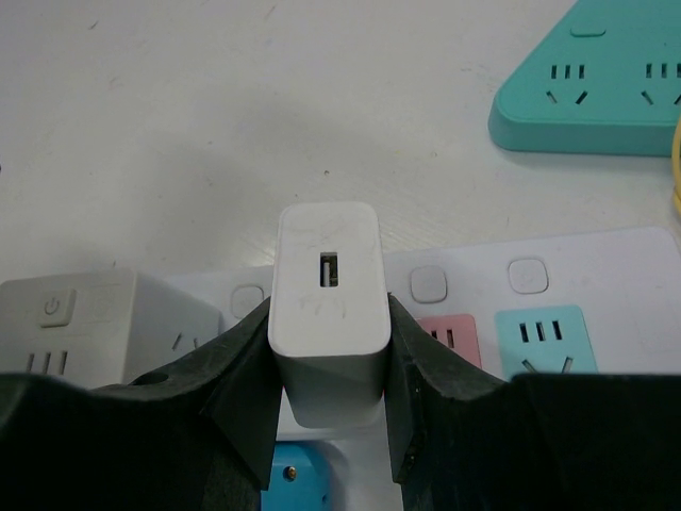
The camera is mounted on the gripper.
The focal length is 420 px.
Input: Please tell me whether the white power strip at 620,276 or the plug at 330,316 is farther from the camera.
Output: the white power strip
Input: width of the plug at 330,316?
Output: 3.1 centimeters
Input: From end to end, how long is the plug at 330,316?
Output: 7.6 centimeters
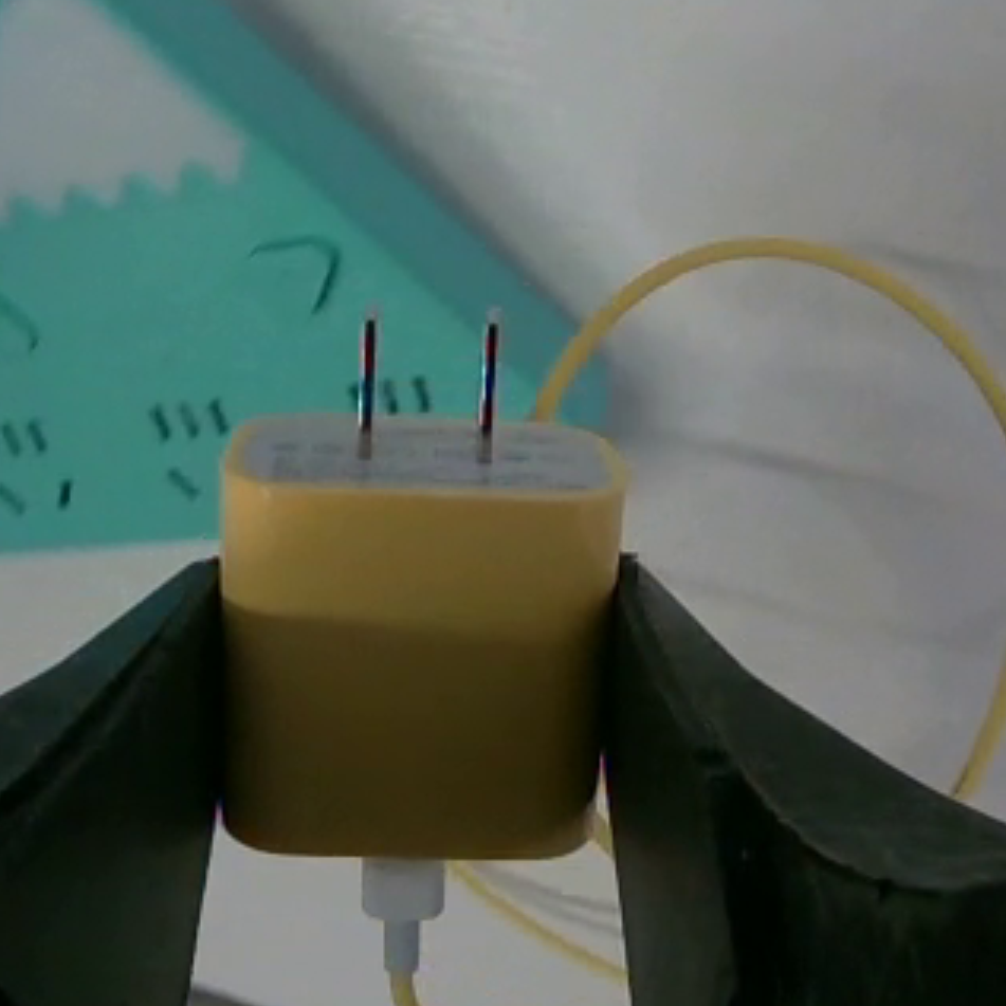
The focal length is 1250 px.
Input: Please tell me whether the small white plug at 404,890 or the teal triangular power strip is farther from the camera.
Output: the teal triangular power strip
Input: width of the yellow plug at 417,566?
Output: 4.0 centimeters
